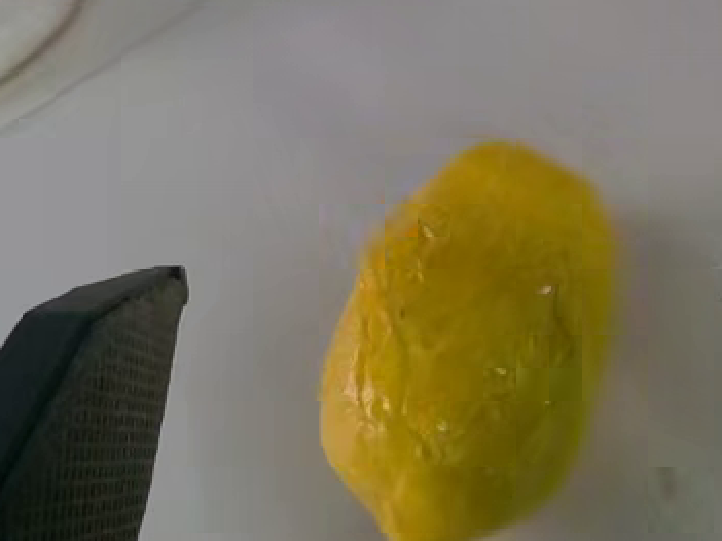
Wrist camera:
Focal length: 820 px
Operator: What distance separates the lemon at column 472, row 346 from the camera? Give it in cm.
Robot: 12.8 centimeters
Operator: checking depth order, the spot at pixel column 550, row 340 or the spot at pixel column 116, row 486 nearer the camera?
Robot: the spot at pixel column 116, row 486
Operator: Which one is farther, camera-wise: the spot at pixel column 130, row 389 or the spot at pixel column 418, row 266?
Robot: the spot at pixel column 418, row 266
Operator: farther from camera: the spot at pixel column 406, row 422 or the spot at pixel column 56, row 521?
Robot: the spot at pixel column 406, row 422
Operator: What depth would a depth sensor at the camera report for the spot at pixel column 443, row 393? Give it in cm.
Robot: 12.7 centimeters
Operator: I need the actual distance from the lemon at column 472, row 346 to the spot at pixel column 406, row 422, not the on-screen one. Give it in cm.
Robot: 1.6 centimeters
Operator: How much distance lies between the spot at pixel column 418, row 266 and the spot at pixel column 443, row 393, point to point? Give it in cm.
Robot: 2.1 centimeters
